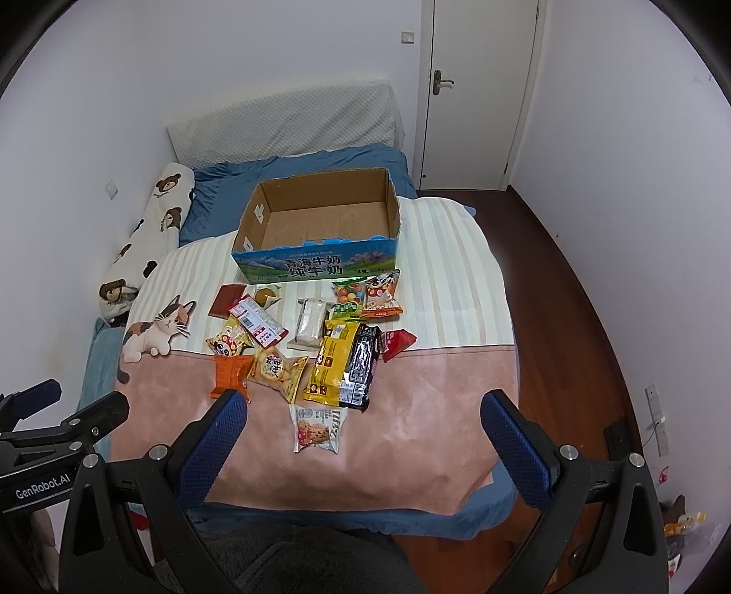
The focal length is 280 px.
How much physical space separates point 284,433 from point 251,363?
153 mm

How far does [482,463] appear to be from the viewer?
40.9cm

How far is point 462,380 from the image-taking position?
47.1cm

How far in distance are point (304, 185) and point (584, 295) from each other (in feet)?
5.967

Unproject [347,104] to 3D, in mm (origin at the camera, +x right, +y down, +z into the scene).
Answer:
(-102, -1242, 1388)

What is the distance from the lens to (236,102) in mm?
1264

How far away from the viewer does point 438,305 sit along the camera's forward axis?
0.544m

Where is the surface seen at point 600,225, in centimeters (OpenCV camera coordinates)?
(134.1, -47.9, 112.9)

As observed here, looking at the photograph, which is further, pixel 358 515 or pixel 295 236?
pixel 295 236

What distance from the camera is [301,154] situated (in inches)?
63.10

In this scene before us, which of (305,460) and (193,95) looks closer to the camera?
(305,460)

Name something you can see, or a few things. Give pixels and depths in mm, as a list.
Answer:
- box (315, 265): 553 mm
- closed white door (475, 92): 1334 mm
- cookie packet (315, 428): 454 mm

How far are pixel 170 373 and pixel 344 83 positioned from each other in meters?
1.699

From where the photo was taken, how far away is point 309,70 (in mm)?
1194

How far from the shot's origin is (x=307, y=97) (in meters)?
1.319

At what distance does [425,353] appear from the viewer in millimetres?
499

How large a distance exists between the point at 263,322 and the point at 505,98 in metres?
2.037

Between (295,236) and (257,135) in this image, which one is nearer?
(295,236)
